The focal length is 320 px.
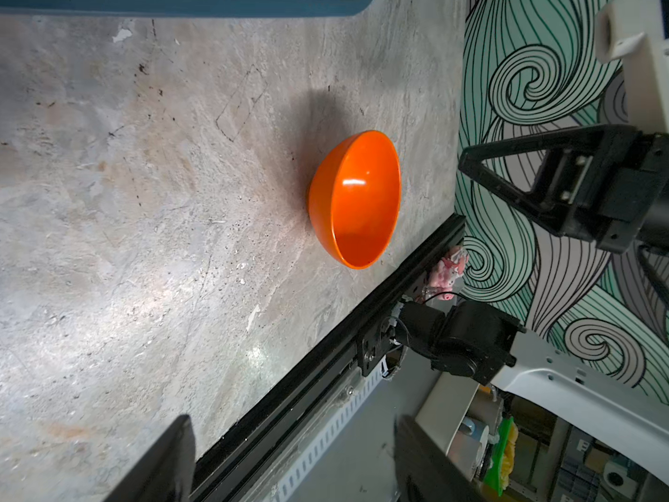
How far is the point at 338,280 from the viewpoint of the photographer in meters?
0.37

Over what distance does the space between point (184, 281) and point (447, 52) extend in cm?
48.6

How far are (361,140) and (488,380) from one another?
0.29 m

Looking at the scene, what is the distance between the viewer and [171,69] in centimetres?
18.0

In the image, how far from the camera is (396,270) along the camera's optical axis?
51.0 centimetres

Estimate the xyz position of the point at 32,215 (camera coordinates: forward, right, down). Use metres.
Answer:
(0.138, -0.150, -0.017)

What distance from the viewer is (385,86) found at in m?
0.37

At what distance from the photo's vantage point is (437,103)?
49.6 centimetres

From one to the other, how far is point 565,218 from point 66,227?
30.0cm

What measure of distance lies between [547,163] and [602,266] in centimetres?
49.9

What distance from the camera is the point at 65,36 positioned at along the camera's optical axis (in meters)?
0.14

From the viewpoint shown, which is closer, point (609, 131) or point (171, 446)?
point (171, 446)

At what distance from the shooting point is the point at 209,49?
0.645ft

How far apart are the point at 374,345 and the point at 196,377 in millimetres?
267

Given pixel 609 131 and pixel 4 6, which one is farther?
pixel 609 131

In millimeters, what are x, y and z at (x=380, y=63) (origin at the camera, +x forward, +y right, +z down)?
(356, 47, -192)

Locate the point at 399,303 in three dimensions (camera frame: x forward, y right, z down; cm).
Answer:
(47.7, 9.0, 7.2)

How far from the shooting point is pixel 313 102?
28.4 cm

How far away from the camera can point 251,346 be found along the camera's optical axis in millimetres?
278

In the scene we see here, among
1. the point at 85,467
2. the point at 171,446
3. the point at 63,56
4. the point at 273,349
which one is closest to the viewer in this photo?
the point at 171,446

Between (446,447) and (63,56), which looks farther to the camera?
(446,447)

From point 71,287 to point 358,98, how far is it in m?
0.30

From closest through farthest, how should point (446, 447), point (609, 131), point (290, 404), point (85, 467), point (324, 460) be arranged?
1. point (85, 467)
2. point (609, 131)
3. point (290, 404)
4. point (324, 460)
5. point (446, 447)
